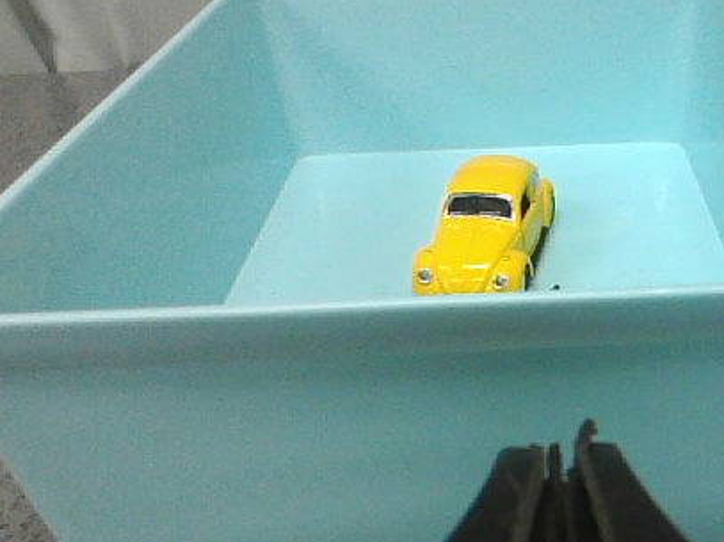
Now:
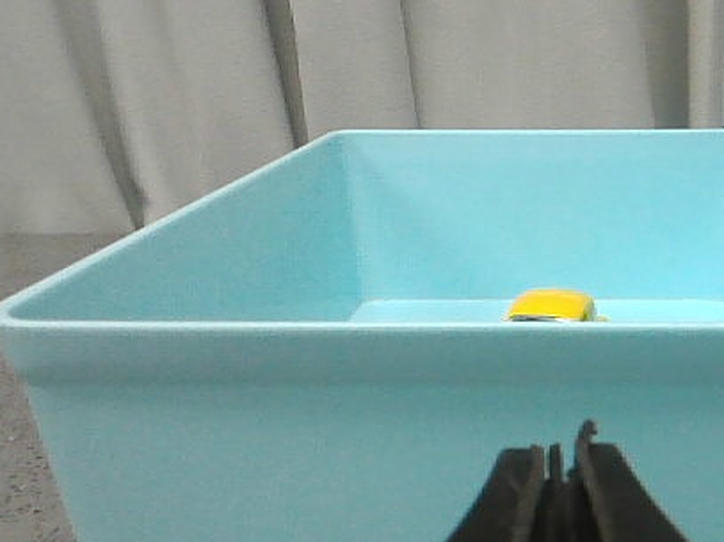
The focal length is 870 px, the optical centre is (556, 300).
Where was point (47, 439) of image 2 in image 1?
out of view
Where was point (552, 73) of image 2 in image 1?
out of view
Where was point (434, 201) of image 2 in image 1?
[363, 47]
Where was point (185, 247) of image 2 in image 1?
[92, 166]
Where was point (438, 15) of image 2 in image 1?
out of view
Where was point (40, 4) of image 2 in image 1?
out of view
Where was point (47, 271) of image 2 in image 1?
out of view
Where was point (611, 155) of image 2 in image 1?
out of view
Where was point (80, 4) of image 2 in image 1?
out of view
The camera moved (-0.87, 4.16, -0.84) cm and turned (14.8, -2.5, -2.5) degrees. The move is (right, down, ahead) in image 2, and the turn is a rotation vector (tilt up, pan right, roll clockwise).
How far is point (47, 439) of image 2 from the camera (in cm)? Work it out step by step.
Same point in image 1: out of view, so can't triangulate
Estimated depth ~ 20.4 cm
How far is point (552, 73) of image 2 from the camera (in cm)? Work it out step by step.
Same point in image 1: out of view, so can't triangulate
Estimated depth ~ 65.8 cm
